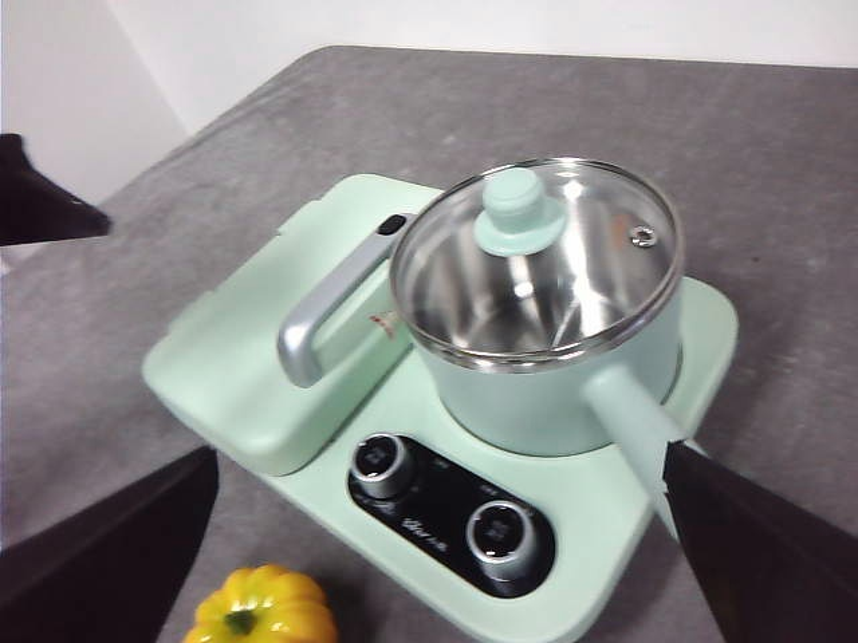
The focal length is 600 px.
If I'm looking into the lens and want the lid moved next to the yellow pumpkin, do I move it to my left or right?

right

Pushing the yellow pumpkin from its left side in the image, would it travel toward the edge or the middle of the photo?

the middle

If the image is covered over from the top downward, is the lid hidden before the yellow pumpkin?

yes

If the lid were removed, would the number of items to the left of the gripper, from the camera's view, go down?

no

